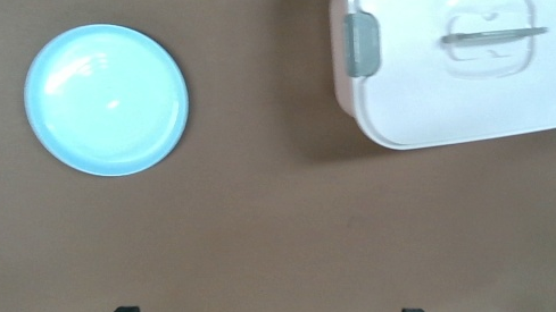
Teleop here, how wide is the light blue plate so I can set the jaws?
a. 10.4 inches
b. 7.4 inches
b. 7.4 inches
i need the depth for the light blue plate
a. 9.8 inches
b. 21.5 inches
b. 21.5 inches
